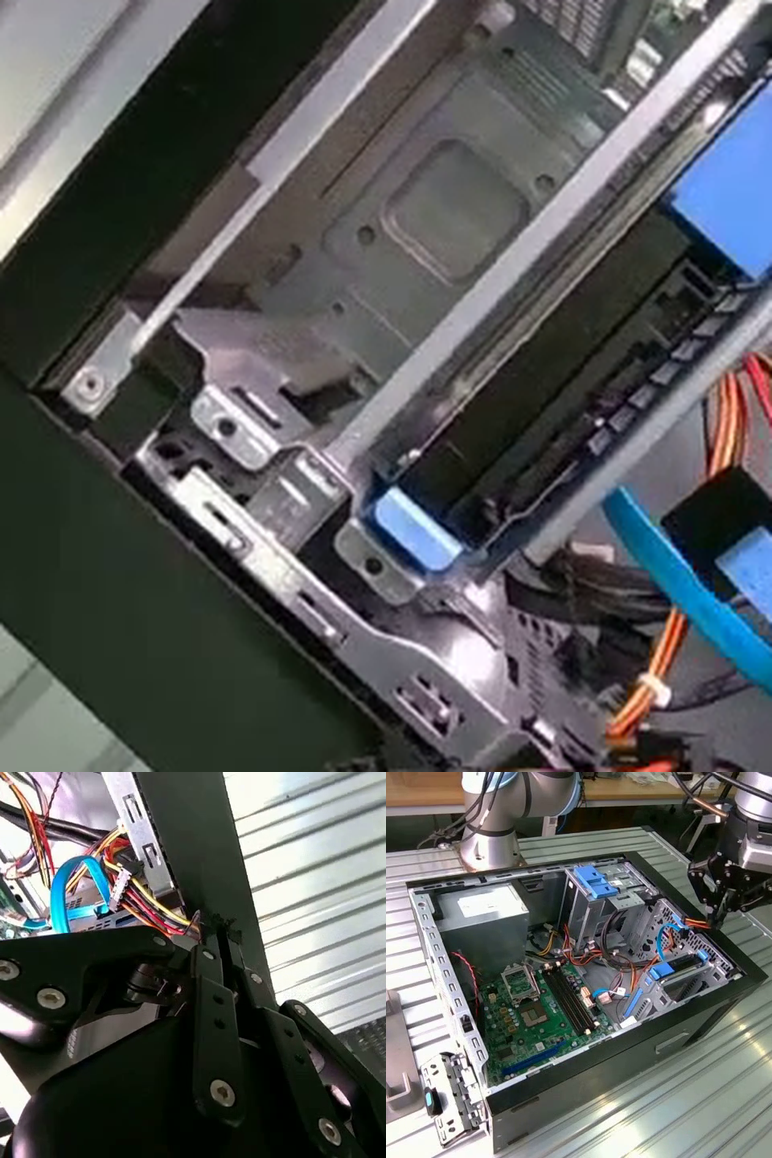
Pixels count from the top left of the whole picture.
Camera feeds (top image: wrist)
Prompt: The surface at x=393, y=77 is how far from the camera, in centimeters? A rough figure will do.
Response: ~30 centimeters.

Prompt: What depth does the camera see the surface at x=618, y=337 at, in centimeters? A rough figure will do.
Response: ~19 centimeters.

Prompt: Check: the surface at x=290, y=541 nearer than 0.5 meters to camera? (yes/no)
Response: Yes.

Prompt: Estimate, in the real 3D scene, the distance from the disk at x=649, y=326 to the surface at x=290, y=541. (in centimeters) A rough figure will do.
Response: ~7 centimeters.

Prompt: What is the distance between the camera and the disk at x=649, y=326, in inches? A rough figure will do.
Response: ~7 inches.

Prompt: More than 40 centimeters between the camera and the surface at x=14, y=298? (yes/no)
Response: No.

